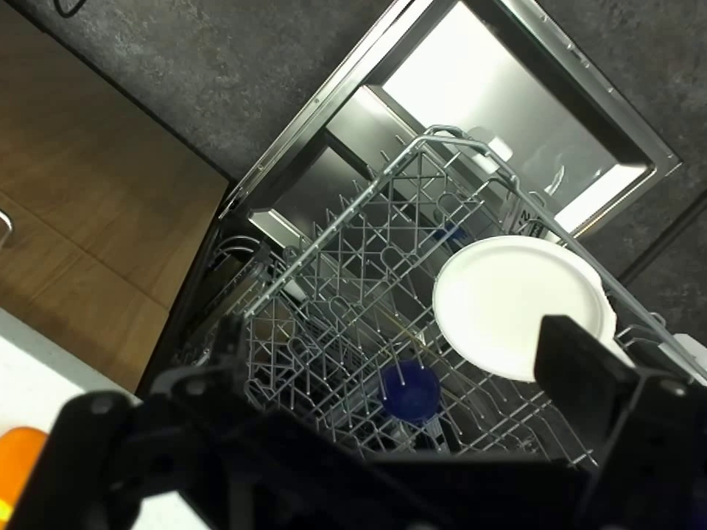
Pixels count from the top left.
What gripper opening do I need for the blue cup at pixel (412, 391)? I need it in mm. approx. 80 mm
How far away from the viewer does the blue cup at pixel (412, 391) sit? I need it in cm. approx. 69.5 cm
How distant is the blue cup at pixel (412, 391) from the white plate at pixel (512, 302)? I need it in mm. approx. 184 mm
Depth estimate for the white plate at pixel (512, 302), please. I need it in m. approx. 0.586 m
